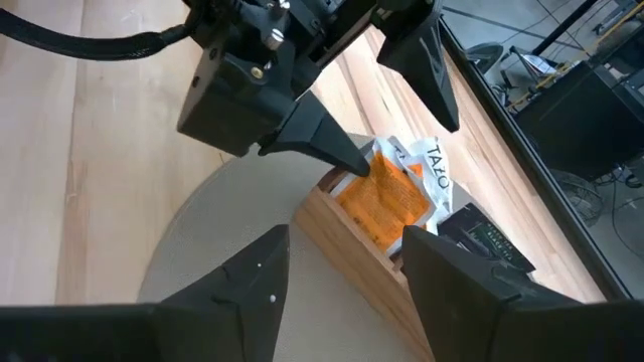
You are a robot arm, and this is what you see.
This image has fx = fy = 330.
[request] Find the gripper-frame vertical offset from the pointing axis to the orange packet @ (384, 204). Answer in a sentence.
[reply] In the gripper frame, the vertical correction needed to align with the orange packet @ (384, 204) is 0.042 m down.
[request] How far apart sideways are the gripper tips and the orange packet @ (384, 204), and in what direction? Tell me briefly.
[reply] Roughly 0.036 m right for the orange packet @ (384, 204).
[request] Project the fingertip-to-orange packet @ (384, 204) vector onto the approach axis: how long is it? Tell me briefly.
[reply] 0.120 m along the approach axis.
